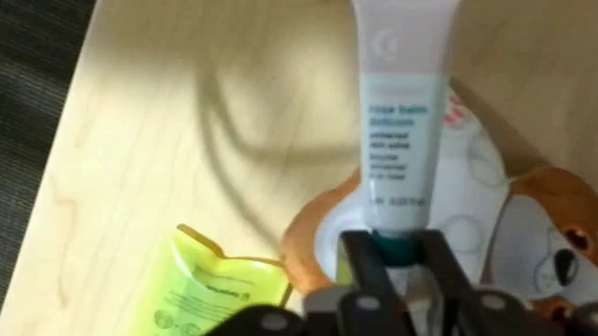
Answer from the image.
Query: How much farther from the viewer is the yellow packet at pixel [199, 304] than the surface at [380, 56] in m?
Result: ~0.151 m
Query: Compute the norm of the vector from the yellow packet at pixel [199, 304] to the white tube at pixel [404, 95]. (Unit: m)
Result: ~0.179 m
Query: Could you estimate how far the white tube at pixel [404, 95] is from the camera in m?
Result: ~0.144 m
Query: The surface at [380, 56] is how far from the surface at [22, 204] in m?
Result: ~1.130 m
